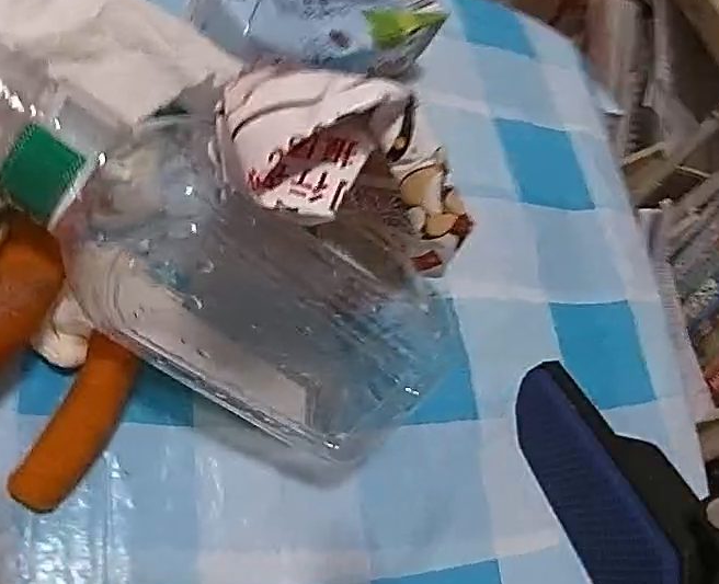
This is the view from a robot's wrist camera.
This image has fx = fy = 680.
[request] How far does the surface at (x=104, y=348) sit from the surface at (x=157, y=182)? In cm, please.
[reply] 5.7 cm
[request] Compute the depth of the surface at (x=136, y=348) in camera coordinates. In cm, please.
[reply] 17.8 cm
[request] Can you tell me which is farther away, the surface at (x=403, y=225) or the surface at (x=696, y=283)?
[reply] the surface at (x=696, y=283)
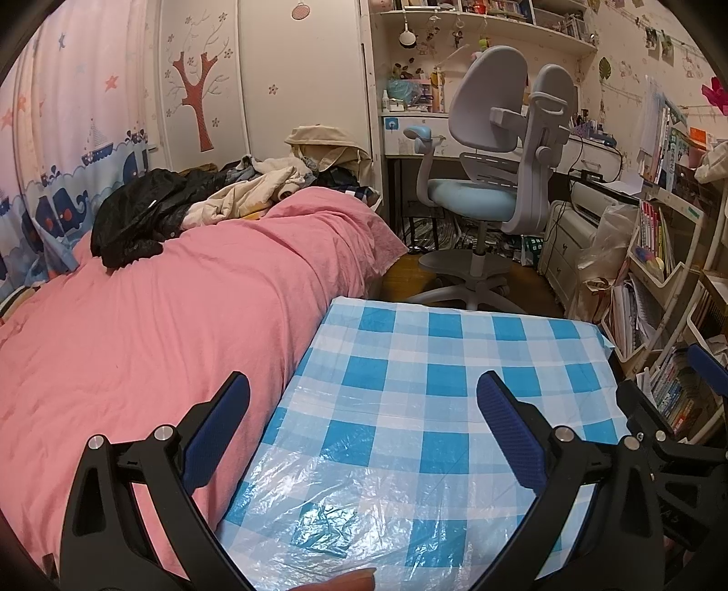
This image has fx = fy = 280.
[request] How far does the surface at (x=423, y=508) sit from the surface at (x=374, y=461)? In cm, please.
[reply] 7.9 cm
[request] Compute the depth of the surface at (x=423, y=508) in camera coordinates. In cm, please.
[reply] 21.9 cm
[request] Can you tell me which is farther away, the surface at (x=180, y=404) or the surface at (x=601, y=261)?
[reply] the surface at (x=601, y=261)
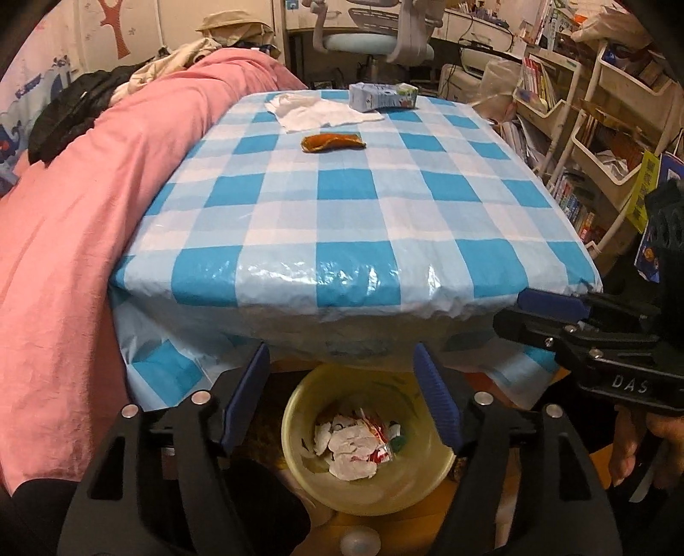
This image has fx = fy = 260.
[request] How far does the surface at (x=550, y=180) sit from the surface at (x=169, y=258)? In cm, please.
[reply] 107.6 cm
[request] Compute the depth of the surface at (x=249, y=196) in camera coordinates. In cm, please.
[reply] 23.5 cm
[request] Can you tell me which is farther away, the surface at (x=381, y=75) or the surface at (x=169, y=258)?
[reply] the surface at (x=381, y=75)
